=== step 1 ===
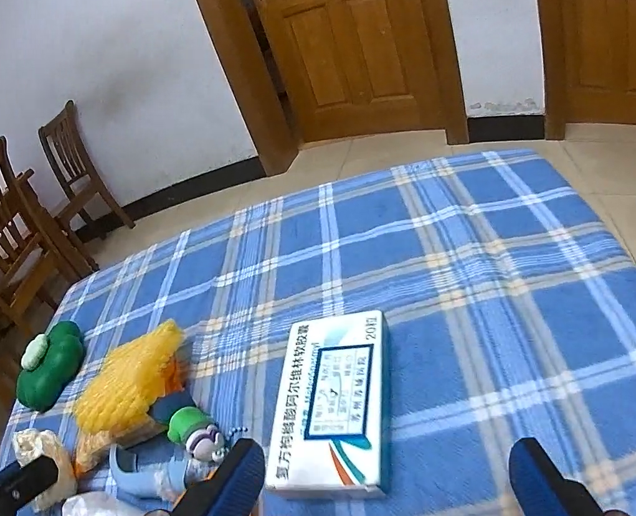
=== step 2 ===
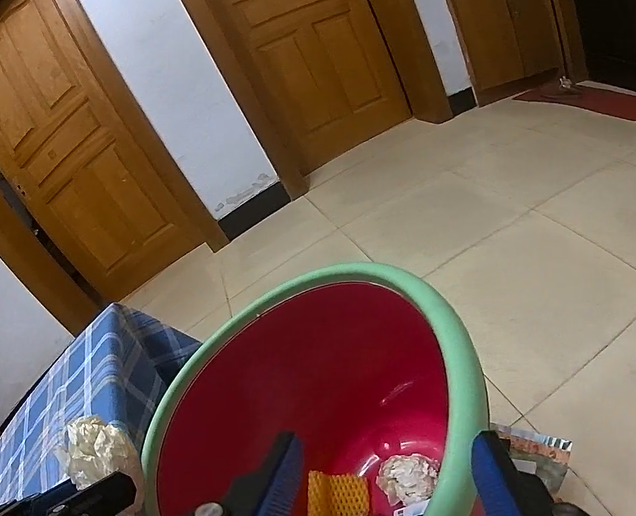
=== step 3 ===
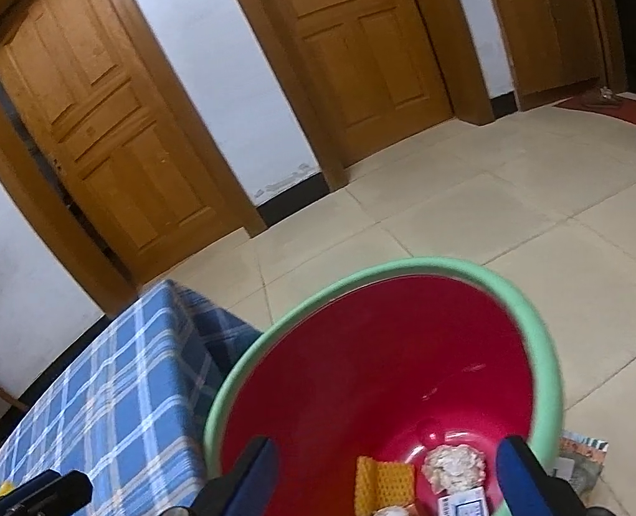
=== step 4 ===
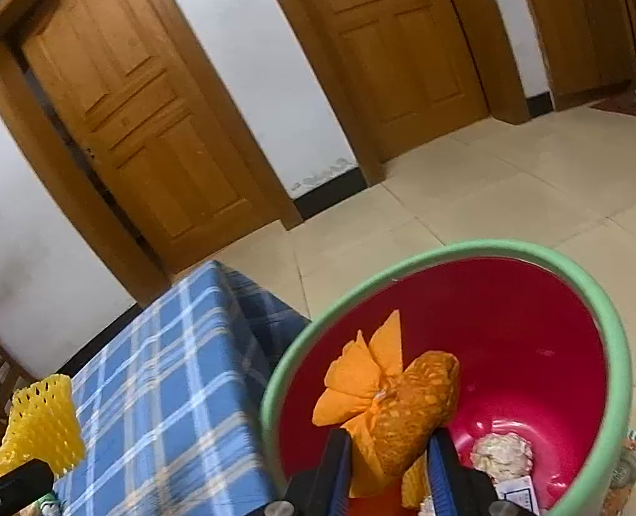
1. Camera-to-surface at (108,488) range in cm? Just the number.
24.0
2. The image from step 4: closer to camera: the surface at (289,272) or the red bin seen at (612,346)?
red bin seen at (612,346)
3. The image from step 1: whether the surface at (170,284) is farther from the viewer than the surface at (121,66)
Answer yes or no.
no
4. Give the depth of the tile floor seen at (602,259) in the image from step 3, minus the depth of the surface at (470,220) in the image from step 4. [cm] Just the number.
-42.7
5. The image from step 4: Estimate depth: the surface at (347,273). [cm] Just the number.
133.2
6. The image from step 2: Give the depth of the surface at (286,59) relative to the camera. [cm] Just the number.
175.5
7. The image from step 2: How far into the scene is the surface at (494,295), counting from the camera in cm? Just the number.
86.7
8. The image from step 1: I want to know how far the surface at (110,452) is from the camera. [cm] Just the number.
17.7
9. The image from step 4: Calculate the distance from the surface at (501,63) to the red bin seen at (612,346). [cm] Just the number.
200.0
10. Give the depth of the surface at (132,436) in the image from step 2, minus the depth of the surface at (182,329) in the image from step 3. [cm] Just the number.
-14.3
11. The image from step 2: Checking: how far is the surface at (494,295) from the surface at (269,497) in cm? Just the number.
90.6
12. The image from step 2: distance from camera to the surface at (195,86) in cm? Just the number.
148.0
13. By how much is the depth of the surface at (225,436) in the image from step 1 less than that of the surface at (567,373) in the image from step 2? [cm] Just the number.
43.9
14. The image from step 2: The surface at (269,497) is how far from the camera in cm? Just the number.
7.8
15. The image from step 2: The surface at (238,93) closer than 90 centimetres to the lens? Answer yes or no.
no
